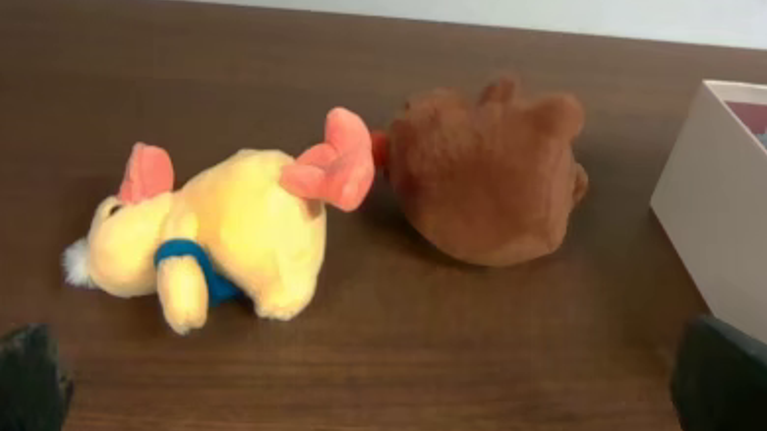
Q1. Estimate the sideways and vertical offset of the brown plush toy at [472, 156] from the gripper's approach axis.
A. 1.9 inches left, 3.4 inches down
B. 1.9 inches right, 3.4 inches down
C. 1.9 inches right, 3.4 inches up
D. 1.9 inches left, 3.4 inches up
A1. B

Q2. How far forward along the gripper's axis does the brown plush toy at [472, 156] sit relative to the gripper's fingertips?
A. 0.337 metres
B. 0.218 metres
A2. B

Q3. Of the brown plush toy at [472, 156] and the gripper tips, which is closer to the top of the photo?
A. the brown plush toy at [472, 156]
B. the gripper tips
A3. A

